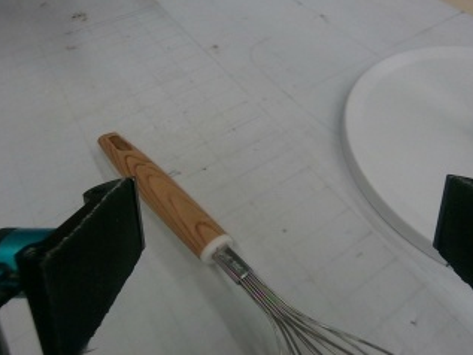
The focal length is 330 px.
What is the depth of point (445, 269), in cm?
17.8
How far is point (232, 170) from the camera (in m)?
0.219
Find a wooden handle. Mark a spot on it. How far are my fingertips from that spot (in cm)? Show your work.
Where the fingertips would meet: pixel (278, 194), depth ≈ 11.2 cm
Wooden handle: pixel (197, 230), depth ≈ 16.8 cm
Forward = object depth - fingertip depth = 16.8 - 11.2 = 5.6 cm
Right of the fingertips ≈ -3.8 cm
Down from the fingertips ≈ 2.2 cm
Distance = √(forward² + right² + down²) = √(5.6² + (-3.8)² + 2.2²) = 7.1 cm
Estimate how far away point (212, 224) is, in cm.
17.3
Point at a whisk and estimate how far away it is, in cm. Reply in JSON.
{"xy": [305, 336], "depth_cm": 15.9}
